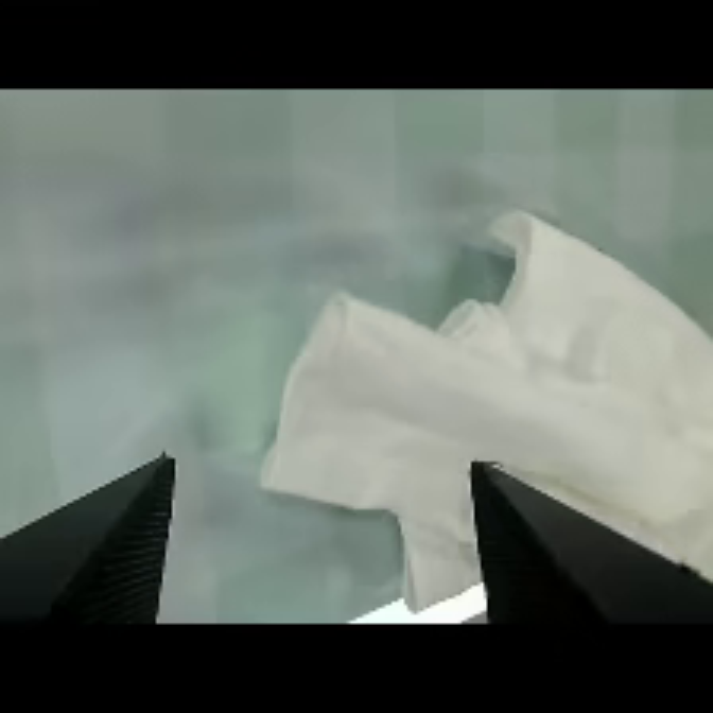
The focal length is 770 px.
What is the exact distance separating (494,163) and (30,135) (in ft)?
0.51

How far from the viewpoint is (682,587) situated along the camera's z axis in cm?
7.8

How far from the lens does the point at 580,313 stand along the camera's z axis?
305 mm

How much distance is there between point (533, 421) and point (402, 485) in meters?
0.06

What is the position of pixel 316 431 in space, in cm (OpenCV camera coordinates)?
(-0.5, 2.0, 24.0)

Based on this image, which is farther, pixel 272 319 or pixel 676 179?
pixel 676 179

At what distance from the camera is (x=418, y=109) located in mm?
244

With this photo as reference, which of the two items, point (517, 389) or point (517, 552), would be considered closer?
point (517, 552)

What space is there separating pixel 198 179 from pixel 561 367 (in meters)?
0.17

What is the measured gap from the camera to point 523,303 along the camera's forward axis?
11.23 inches

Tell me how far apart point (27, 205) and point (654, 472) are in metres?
0.28

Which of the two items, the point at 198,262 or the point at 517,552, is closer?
the point at 517,552

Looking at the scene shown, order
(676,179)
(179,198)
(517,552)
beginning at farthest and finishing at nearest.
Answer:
(676,179), (179,198), (517,552)

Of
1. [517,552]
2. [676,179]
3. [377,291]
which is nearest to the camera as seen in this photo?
[517,552]

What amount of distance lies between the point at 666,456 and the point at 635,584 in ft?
0.97

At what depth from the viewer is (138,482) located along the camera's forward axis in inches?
4.06

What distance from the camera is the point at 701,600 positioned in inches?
2.99

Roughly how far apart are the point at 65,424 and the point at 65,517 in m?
0.11

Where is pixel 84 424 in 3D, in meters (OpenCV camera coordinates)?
(-0.063, 0.014, 0.196)

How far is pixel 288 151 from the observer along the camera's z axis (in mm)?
219

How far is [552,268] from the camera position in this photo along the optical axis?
0.29 metres

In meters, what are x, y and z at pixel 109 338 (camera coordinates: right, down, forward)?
(-0.057, -0.008, 0.197)

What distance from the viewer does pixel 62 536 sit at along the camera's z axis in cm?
8.7
